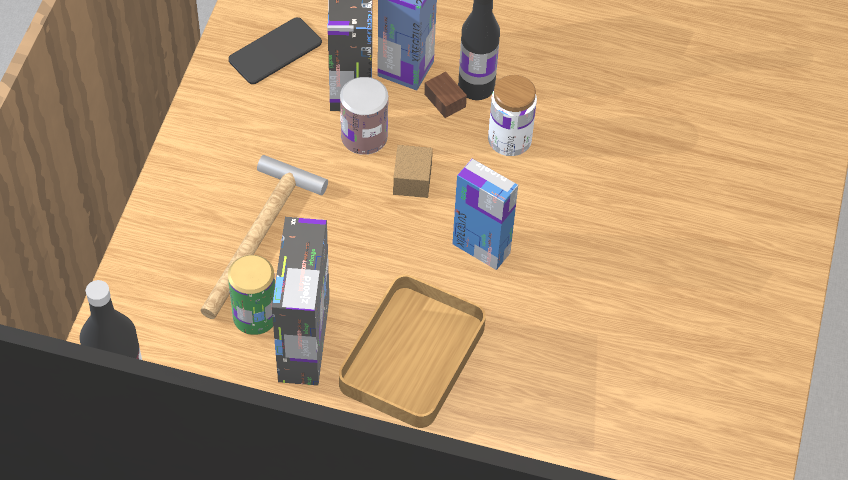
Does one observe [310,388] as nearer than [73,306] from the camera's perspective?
Yes

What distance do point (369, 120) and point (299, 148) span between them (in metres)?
0.143

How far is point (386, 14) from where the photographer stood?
9.200ft

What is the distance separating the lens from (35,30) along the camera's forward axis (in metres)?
2.800

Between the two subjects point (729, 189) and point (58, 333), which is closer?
point (729, 189)

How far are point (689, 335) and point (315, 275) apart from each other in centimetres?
58.6

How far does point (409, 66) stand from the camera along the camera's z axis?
2882mm

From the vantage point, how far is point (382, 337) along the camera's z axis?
2662 millimetres

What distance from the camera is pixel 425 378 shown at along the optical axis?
2.625 m

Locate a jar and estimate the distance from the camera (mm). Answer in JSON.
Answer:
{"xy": [512, 115], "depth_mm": 2764}

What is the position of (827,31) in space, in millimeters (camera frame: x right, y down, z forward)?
(672, -347, 3017)

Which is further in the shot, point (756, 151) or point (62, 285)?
point (62, 285)

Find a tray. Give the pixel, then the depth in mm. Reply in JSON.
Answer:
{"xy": [412, 351], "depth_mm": 2650}

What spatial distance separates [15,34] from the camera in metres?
4.164

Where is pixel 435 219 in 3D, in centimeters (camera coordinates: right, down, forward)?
(1.8, -3.2, 278.5)

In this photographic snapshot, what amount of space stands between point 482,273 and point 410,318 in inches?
5.37

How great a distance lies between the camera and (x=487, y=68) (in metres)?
2.855

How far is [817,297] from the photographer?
2724 millimetres

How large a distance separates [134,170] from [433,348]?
102.7 cm
